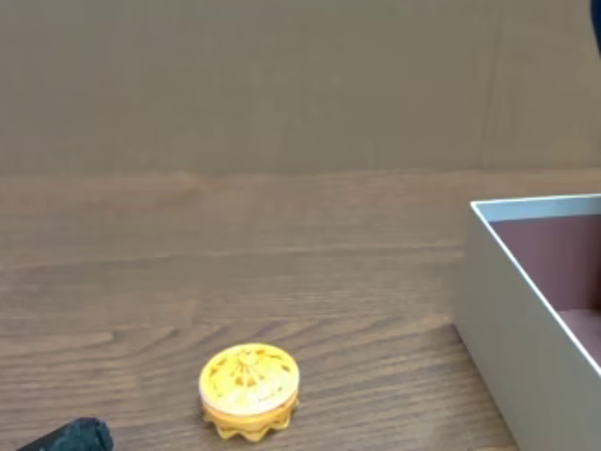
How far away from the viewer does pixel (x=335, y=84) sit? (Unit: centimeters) 58.3 cm
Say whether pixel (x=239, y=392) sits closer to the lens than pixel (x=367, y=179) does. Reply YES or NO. YES
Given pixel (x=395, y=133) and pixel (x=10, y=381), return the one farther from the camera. pixel (x=395, y=133)
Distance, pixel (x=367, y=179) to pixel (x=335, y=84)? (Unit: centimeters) 9.7 cm
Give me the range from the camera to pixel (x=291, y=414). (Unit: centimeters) 32.7 cm
